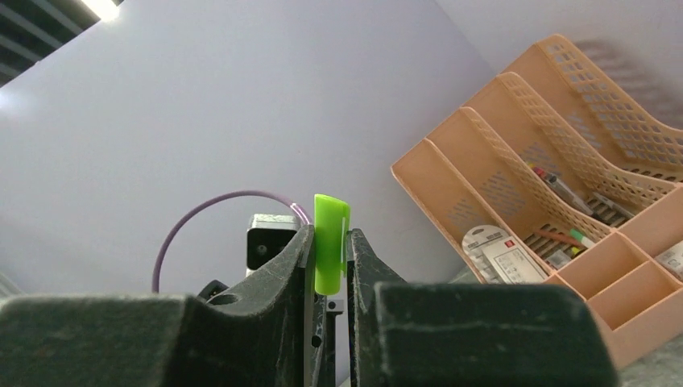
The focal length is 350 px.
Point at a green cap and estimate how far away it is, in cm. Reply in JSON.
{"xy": [333, 210], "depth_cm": 14.0}
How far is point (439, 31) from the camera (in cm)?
72.9
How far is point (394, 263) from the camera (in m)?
0.750
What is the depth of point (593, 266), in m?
0.402
